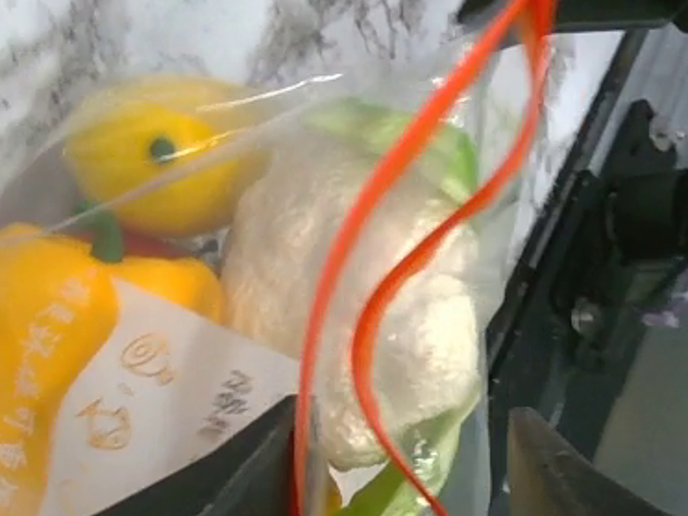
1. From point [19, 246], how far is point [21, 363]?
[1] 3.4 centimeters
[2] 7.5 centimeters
1
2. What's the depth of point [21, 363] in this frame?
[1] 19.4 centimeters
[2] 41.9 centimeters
1
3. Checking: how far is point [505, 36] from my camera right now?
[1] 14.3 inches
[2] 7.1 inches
2
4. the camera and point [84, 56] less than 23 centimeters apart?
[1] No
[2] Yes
1
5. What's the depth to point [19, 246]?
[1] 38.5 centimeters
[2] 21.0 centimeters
2
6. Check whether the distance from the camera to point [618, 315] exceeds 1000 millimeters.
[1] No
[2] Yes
1
